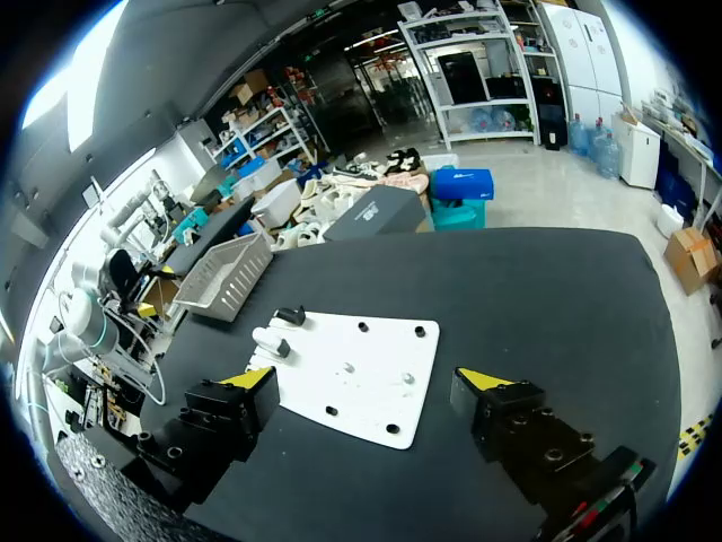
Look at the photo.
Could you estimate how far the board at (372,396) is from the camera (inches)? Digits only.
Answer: 10.0
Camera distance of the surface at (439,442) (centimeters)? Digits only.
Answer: 19.7
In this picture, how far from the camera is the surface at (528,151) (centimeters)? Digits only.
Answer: 188.8
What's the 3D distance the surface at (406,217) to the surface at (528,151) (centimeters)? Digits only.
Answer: 234.6
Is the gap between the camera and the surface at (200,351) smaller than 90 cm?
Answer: Yes
